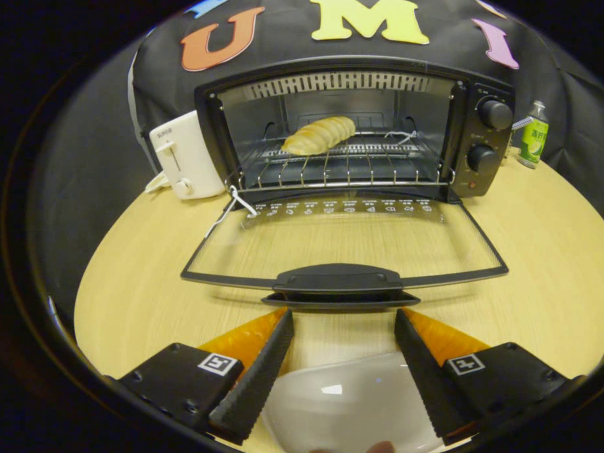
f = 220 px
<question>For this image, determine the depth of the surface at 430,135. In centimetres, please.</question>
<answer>Its depth is about 21.0cm.</answer>
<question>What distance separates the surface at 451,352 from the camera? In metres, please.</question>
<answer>It's roughly 0.066m from the lens.</answer>
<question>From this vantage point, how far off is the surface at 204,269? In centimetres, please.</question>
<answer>Close to 21.1cm.</answer>
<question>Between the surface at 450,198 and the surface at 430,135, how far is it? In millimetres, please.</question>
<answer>About 95mm.</answer>
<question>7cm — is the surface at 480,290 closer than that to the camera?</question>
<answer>no</answer>
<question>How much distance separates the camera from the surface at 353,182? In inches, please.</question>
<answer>It's about 9.2in away.</answer>
